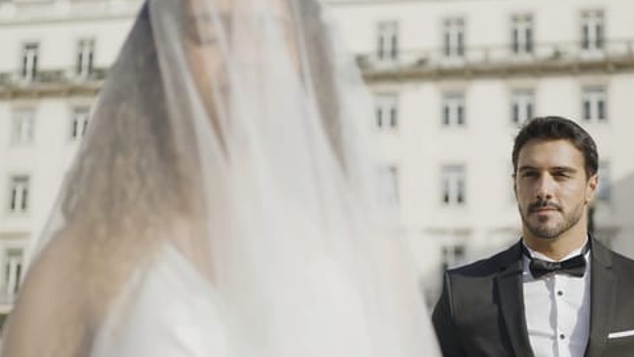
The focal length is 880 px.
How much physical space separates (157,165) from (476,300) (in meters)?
1.55

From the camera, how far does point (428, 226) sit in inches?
1222

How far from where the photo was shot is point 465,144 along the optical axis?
31216mm

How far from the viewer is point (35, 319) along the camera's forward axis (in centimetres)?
145

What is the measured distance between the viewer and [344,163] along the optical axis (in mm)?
1826

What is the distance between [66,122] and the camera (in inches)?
1356

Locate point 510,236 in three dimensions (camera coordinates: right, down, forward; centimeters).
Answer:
(663, 197, 3009)

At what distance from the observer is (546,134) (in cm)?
279

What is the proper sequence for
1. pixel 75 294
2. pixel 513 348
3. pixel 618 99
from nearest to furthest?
pixel 75 294 < pixel 513 348 < pixel 618 99

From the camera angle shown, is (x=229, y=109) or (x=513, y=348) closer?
(x=229, y=109)

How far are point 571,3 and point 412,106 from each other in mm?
6807

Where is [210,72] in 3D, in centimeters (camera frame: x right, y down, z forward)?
(-20, -20, 167)

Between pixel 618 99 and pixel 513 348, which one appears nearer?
pixel 513 348

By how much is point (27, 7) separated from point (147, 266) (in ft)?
125

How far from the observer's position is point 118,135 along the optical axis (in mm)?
1663

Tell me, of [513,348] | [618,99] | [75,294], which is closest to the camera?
[75,294]

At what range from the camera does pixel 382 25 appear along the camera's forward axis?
3327 cm

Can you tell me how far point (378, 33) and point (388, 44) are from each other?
0.61m

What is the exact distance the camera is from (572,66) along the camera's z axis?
30797 millimetres

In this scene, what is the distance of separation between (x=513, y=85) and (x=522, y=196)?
29.5 m

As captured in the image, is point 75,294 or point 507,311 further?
point 507,311

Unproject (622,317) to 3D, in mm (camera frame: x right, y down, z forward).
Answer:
(937, 427, 2694)

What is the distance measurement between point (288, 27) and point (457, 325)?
142 centimetres
